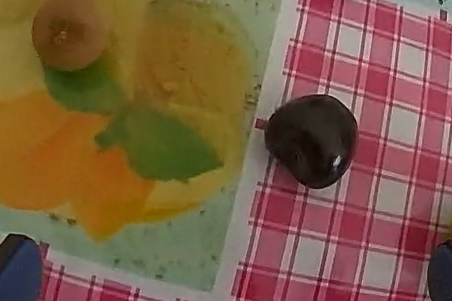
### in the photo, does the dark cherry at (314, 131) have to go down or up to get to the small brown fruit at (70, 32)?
Up.

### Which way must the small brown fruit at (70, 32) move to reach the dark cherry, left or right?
Right.

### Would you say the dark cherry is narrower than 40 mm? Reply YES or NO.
YES.

